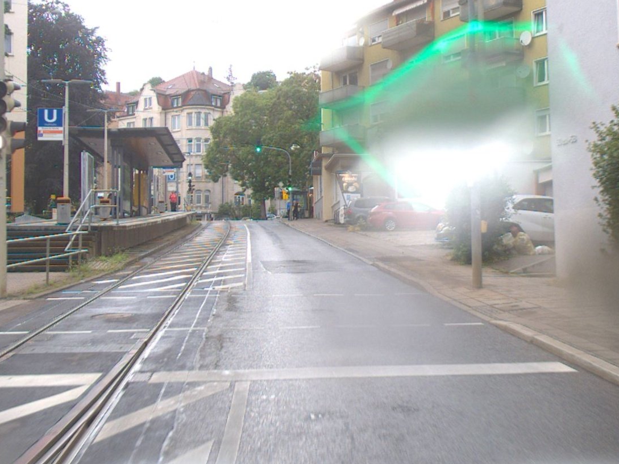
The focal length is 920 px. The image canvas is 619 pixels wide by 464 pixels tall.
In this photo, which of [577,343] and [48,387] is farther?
[577,343]

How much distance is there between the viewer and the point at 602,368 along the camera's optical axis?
8.14 meters

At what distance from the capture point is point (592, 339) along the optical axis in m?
9.37

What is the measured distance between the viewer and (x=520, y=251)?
21794 mm

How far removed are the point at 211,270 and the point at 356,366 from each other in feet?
41.5

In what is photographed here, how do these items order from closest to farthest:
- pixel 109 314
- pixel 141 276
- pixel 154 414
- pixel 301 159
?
1. pixel 154 414
2. pixel 109 314
3. pixel 141 276
4. pixel 301 159

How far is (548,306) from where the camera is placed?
12.3 meters

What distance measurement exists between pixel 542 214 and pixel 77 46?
63.9 m

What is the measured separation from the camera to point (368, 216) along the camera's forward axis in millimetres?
49401

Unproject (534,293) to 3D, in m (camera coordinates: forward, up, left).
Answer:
(13.98, -0.91, -3.45)

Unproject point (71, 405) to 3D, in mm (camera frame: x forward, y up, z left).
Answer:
(7195, -1268, 1822)

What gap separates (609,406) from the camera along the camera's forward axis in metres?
6.76

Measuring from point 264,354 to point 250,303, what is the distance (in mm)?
4830

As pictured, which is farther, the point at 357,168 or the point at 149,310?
the point at 357,168

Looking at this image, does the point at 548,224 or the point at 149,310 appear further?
the point at 548,224

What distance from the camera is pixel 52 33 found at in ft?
262

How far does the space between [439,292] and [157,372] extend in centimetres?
782

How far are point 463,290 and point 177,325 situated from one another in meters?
5.73

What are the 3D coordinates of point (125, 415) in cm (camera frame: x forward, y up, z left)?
(673, -126, 132)

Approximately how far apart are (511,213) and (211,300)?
11799 millimetres

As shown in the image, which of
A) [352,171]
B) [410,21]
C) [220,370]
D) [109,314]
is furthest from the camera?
[410,21]

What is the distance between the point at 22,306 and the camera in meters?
14.0

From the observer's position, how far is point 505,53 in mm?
52147
